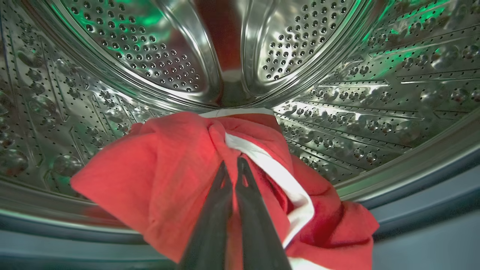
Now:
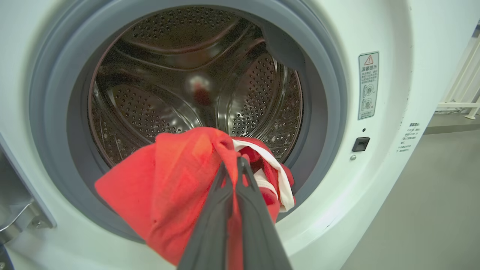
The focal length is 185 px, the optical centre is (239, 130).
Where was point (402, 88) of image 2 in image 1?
out of view
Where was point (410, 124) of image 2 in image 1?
out of view
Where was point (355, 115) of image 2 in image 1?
out of view
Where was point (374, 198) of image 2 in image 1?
out of view
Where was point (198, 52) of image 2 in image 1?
out of view
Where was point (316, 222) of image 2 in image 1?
out of view
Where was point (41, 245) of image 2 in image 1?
out of view
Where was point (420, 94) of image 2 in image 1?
out of view
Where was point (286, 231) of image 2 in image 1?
out of view
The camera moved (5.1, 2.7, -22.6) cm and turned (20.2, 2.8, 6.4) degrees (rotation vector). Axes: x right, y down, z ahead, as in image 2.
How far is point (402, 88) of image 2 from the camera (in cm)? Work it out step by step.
Match in image 1: out of view, so can't triangulate
Estimated depth ≈ 19.9 cm
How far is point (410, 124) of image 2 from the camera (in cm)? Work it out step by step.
Match in image 1: out of view, so can't triangulate
Estimated depth ≈ 22.3 cm
